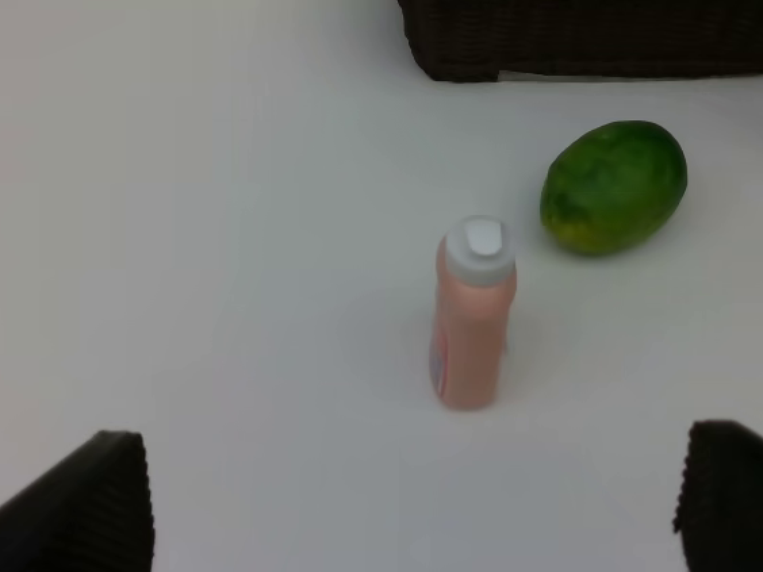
**Please work out how wide the pink bottle is.**
about 31 mm

**Please give distance of the green fruit at (613, 187) from the pink bottle at (472, 317).**
about 124 mm

**Depth reading at the green fruit?**
about 409 mm

**How wide should I open the fingers to get around the green fruit?**
about 79 mm

**Find the depth of the pink bottle.**
about 330 mm

